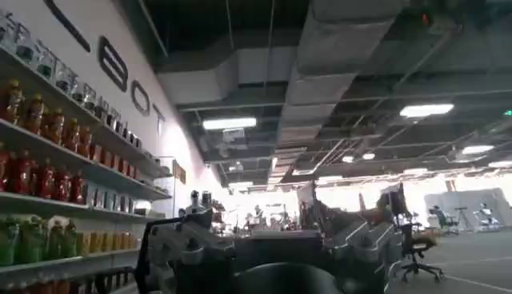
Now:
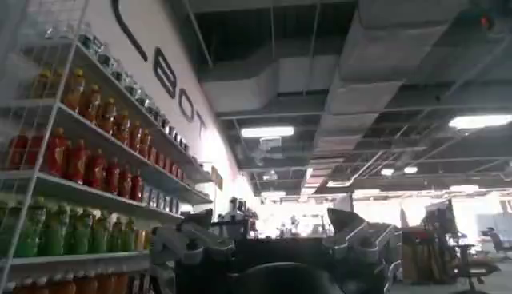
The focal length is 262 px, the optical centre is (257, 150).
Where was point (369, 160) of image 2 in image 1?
[331, 149]
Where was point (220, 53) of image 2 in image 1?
[176, 43]
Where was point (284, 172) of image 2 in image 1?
[250, 163]
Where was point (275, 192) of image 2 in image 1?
[243, 183]
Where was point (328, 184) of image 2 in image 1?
[293, 173]
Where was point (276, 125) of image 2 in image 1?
[238, 116]
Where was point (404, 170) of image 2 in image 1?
[363, 157]
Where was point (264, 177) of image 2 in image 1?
[230, 169]
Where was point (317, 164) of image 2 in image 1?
[281, 154]
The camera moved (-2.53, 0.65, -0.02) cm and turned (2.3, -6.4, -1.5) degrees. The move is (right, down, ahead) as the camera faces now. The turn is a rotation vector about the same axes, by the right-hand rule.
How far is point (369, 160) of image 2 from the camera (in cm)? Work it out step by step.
Match in image 1: (331, 149)
Lens distortion: small
With the camera's turn undone = (331, 149) rotated by (-2.3, 6.4, 1.5) degrees = (364, 162)
Shift in x = 364 − 369 = -5 px, too small to triangulate
Depth ≈ 104.8 cm
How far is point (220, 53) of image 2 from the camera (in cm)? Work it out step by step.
Match in image 1: (176, 43)
Lens distortion: small
With the camera's turn undone = (176, 43) rotated by (-2.3, 6.4, 1.5) degrees = (211, 56)
Shift in x = 211 − 220 = -9 px, too small to triangulate
Depth ≈ 68.7 cm
